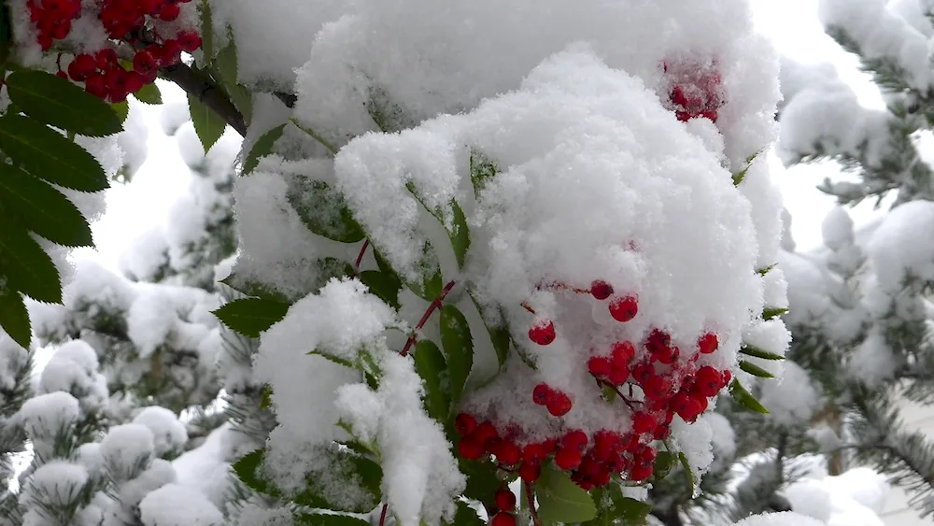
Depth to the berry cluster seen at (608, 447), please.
~336 mm

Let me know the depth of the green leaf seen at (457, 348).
~320 mm

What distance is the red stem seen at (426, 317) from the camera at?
~325 mm

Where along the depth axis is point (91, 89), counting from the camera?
~422 mm

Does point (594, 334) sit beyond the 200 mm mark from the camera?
Yes

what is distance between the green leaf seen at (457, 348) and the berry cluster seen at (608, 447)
~62 mm

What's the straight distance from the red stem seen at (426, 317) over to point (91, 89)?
~193 mm

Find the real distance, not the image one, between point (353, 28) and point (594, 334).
~142 mm

